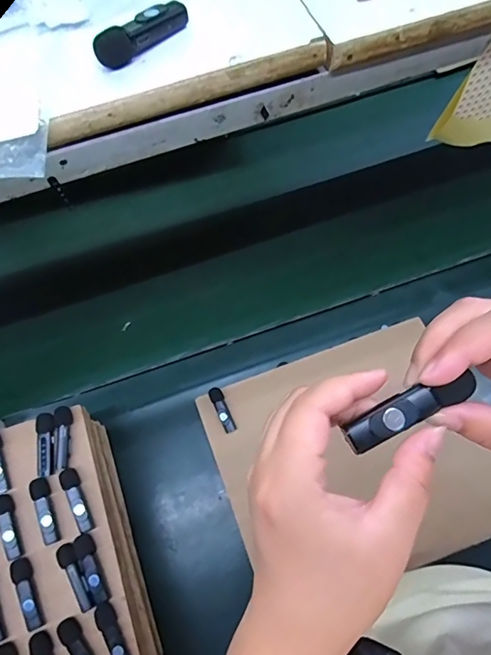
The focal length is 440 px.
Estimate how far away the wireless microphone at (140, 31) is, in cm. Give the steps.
Edge pixels: (96, 58), (187, 12)
Actual size parallel to the image plane ≈ 6.3 cm
Apparent size = √((187 − 96)² + (58 − 12)²) = 102 px
Distance = focal length × actual size ÷ apparent size = 440 × 6.3 ÷ 102 = 27.2 cm
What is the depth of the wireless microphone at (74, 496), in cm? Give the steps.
Edge pixels: (65, 468), (87, 532)
Actual size parallel to the image plane ≈ 7.1 cm
Apparent size = √((87 − 65)² + (532 − 468)²) = 68 px
Distance = focal length × actual size ÷ apparent size = 440 × 7.1 ÷ 68 = 45.9 cm
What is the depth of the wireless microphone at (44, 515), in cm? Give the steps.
Edge pixels: (36, 478), (53, 543)
Actual size parallel to the image plane ≈ 7.0 cm
Apparent size = √((53 − 36)² + (543 − 478)²) = 67 px
Distance = focal length × actual size ÷ apparent size = 440 × 7.0 ÷ 67 = 46.0 cm
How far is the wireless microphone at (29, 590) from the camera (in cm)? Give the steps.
Edge pixels: (18, 559), (35, 629)
Actual size parallel to the image plane ≈ 7.1 cm
Apparent size = √((35 − 18)² + (629 − 559)²) = 72 px
Distance = focal length × actual size ÷ apparent size = 440 × 7.1 ÷ 72 = 43.4 cm
